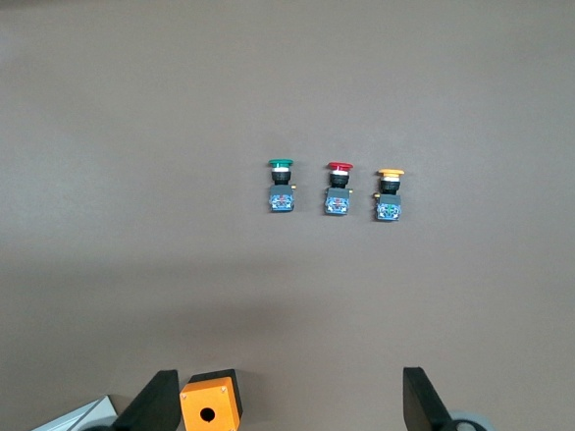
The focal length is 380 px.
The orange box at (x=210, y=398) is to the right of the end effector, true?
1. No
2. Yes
1. No

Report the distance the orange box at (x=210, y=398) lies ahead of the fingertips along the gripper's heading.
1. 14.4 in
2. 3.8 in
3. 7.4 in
1. 14.4 in

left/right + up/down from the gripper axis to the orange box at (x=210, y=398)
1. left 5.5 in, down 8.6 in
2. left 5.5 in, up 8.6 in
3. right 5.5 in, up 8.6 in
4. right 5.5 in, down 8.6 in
1. left 5.5 in, down 8.6 in

